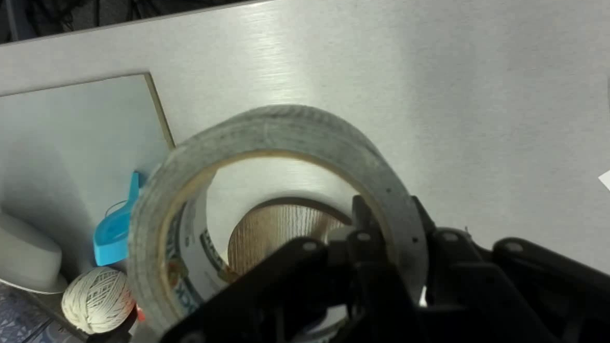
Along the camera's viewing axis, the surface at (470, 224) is 34.4 cm out.
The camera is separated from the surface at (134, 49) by 36.2 cm.
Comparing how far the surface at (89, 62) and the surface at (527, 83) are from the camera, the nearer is the surface at (527, 83).
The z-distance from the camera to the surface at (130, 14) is 125.5 cm.
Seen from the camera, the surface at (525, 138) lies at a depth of 29.6 cm.
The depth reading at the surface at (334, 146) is 11.7 cm.
